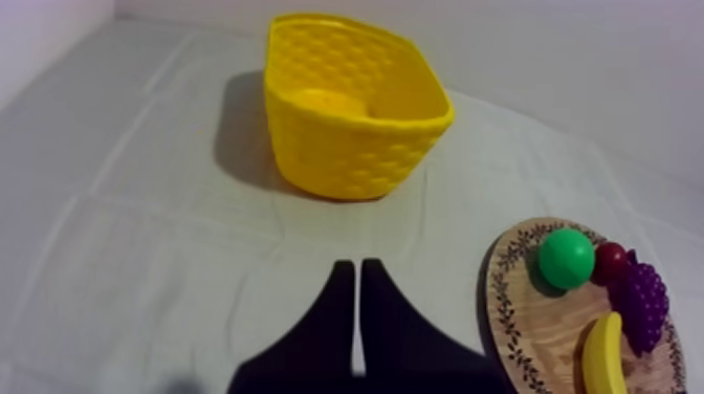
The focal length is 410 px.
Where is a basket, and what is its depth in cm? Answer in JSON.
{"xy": [328, 130], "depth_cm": 35.2}
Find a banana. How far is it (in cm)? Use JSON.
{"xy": [605, 360], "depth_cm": 31.4}
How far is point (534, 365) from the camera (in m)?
0.331
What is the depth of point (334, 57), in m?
0.527
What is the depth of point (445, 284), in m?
0.390
